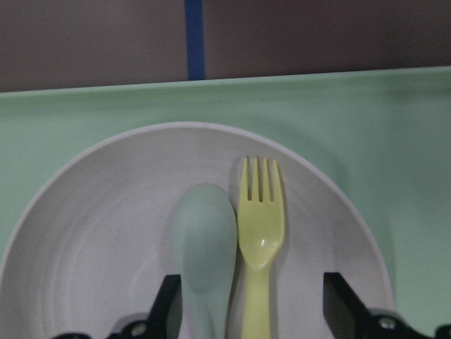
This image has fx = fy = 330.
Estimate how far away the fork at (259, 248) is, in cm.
16.9
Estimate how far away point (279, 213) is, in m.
0.173
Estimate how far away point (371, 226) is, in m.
0.182
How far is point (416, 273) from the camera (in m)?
0.180
